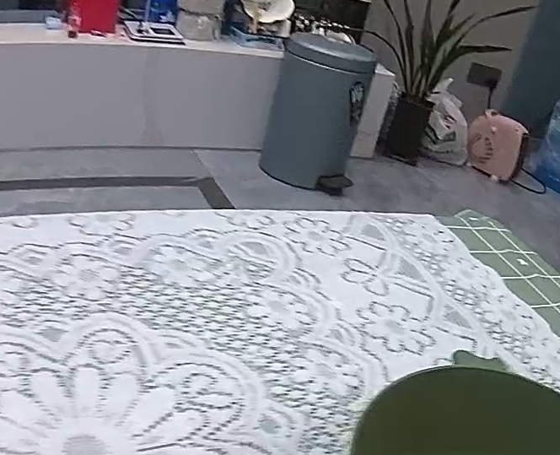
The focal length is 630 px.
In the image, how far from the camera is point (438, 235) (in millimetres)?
687

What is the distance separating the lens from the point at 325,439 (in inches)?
14.74

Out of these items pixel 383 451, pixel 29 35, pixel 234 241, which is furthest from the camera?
pixel 29 35

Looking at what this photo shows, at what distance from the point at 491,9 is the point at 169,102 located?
133.8 centimetres

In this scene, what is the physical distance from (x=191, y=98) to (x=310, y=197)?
446 millimetres

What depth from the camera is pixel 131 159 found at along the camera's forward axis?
5.606 feet

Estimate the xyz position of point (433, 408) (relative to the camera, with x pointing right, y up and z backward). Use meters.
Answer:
(0.085, -0.097, -0.328)

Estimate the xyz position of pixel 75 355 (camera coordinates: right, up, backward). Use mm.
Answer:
(-134, -81, -390)

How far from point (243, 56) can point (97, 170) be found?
0.529 meters

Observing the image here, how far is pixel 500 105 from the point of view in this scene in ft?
8.427

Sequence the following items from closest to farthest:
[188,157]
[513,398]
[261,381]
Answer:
1. [513,398]
2. [261,381]
3. [188,157]

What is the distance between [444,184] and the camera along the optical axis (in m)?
2.123

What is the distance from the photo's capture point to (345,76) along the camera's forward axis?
1.648 m

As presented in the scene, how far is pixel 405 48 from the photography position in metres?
2.099

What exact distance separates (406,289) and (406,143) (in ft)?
5.529

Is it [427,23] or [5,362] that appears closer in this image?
[5,362]

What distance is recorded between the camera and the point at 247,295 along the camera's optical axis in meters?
0.495

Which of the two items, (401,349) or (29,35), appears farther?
(29,35)

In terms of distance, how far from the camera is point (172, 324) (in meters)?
0.444

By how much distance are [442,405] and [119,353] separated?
211 millimetres

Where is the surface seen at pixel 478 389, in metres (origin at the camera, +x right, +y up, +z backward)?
(0.114, -0.088, -0.336)

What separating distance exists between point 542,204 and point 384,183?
726 millimetres

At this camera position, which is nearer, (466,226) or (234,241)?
(234,241)
